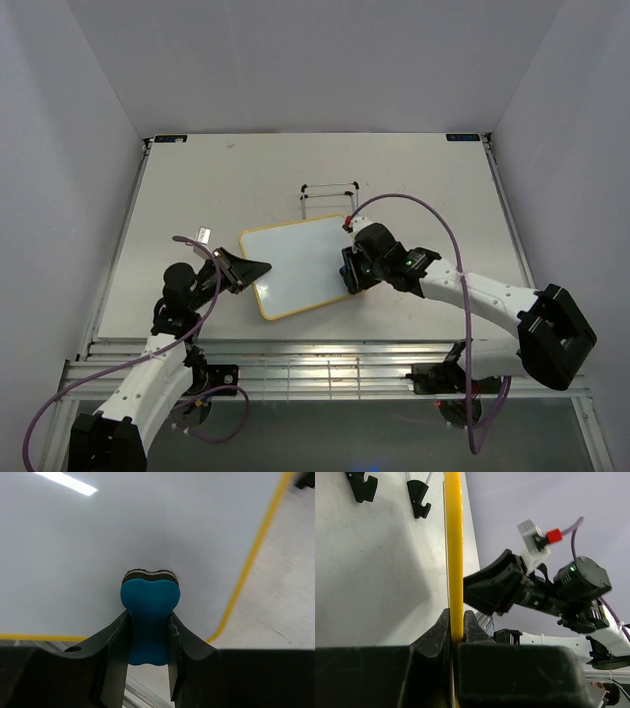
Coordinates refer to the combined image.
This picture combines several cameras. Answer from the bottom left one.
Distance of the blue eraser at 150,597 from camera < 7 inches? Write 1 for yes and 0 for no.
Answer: 1
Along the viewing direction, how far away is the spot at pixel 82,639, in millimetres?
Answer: 252 millimetres.
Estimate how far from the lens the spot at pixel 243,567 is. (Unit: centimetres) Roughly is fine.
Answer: Close to 20 centimetres.
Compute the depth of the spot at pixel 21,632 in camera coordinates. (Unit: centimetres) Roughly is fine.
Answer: About 27 centimetres.
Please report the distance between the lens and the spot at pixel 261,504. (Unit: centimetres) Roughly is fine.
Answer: The spot at pixel 261,504 sits about 18 centimetres away.
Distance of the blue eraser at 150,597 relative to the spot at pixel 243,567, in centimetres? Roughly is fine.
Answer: 12 centimetres
